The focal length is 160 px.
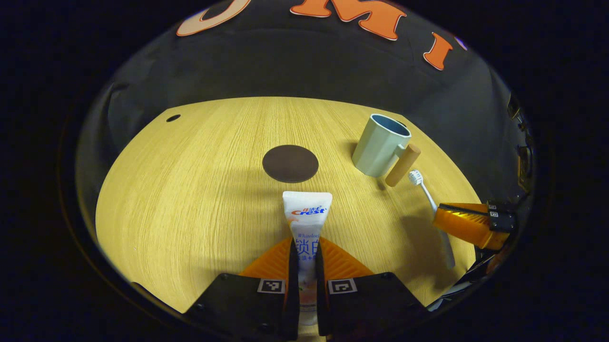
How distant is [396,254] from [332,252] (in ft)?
0.454

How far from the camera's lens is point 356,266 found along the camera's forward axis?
0.079m

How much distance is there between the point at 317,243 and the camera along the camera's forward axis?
0.361 ft

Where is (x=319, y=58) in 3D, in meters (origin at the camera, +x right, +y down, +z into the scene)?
(0.048, -0.395, 0.332)

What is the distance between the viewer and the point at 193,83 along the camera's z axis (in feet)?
1.029

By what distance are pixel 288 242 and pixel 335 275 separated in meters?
0.057

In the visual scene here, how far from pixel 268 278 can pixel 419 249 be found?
0.788 feet

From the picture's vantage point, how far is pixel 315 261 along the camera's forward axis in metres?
0.094

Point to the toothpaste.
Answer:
(305, 223)

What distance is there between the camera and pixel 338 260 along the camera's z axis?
0.090 m

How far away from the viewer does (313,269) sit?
9.0cm

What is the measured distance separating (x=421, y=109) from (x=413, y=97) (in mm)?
70

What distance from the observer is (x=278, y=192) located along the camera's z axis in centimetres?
20.9

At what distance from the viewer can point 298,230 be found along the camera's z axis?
0.115 meters

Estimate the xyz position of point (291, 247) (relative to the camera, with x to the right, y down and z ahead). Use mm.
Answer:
(-10, 68, 105)
